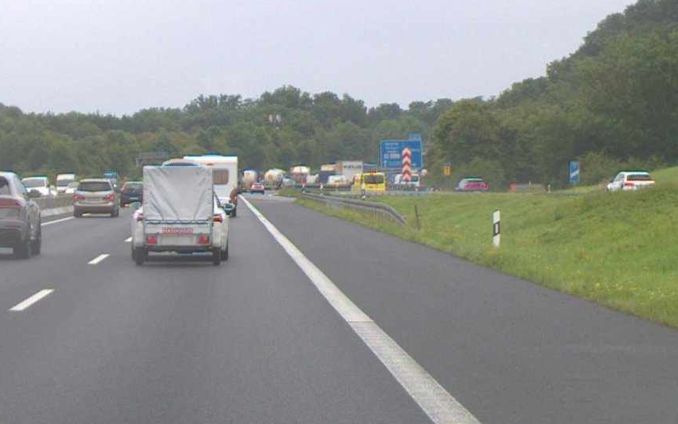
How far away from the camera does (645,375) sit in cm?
2083

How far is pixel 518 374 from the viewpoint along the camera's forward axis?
68.5ft

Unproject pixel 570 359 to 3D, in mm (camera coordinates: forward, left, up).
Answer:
(22799, -1935, -1228)

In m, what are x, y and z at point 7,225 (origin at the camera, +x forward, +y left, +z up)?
(51.09, 6.26, -0.25)

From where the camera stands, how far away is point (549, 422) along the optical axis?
16974mm

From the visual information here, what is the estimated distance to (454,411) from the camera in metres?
17.7

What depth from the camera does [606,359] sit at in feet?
74.7

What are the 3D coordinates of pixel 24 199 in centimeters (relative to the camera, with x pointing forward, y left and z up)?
(5137, 597, 24)

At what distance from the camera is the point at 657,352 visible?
2398 centimetres

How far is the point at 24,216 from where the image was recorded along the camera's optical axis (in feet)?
168

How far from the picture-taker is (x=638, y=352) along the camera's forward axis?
23987 mm

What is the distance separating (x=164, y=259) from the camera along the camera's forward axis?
4833 centimetres
